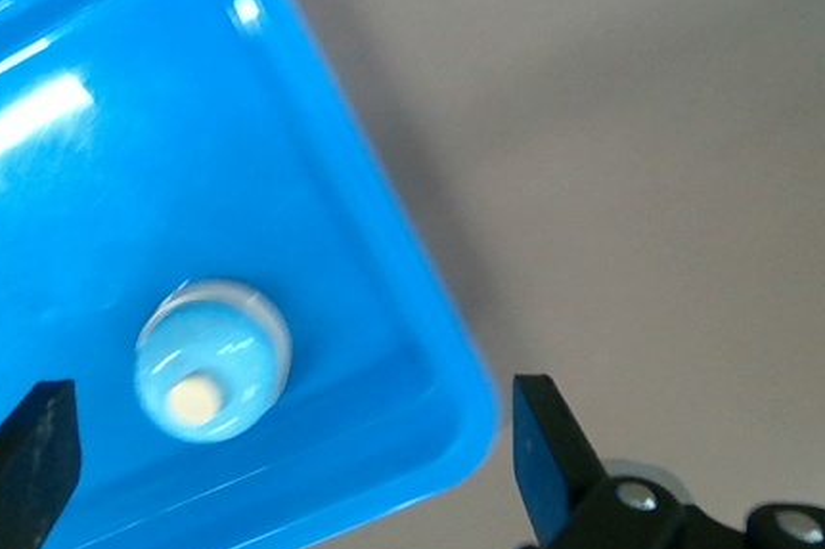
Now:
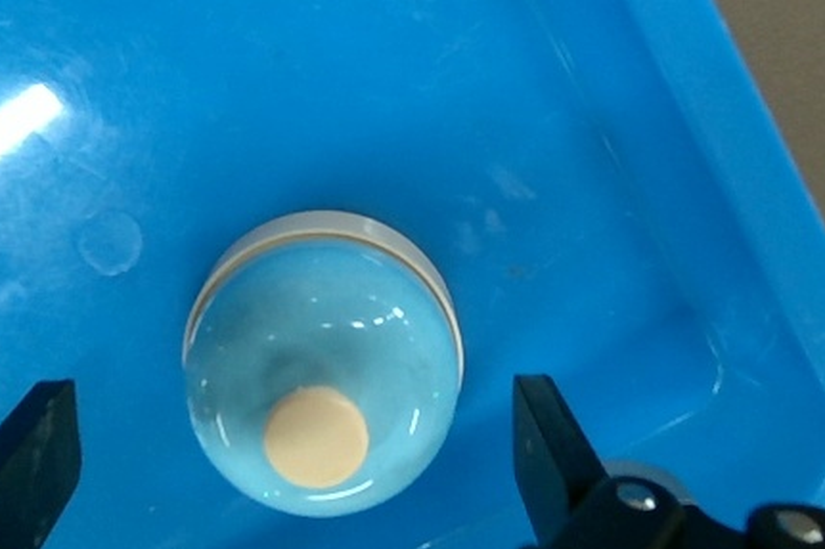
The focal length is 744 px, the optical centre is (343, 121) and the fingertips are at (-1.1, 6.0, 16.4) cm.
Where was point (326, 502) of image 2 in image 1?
[201, 436]
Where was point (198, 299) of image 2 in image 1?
[149, 321]
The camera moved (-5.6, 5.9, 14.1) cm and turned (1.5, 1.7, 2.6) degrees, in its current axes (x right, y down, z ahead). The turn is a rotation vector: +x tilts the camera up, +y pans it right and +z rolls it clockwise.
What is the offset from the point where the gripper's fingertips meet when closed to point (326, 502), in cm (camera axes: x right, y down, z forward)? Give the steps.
In image 1: (201, 436)
Lens distortion: small
Without the rotation = (201, 436) rotated by (-1.5, -1.7, -2.6) degrees = (191, 468)
Shift in x = 191 - 326 = -135 px
Pixels from centre = 191 - 343 = -152 px
Depth = (focal length * move right - pixels from centre * move ahead) / shift = (744 * (-5.6) - (-152) * 14.1) / (-135) = (-4166.4 - (-2143.2)) / (-135) = -2023.2 / (-135) = 15.0 cm
Right of the camera = (x - centre x) * depth / focal length = (326 - 343) * 15.0 / 744 = -0.3 cm
Down from the camera = (y - centre y) * depth / focal length = (502 - 121) * 15.0 / 744 = 7.7 cm
Offset = (right, down, depth) - fingertips = (-0.3, 7.7, 15.0) - (-1.1, 6.0, 16.4) = (0.8, 1.7, -1.4) cm
Is that point where the fingertips would close? maybe
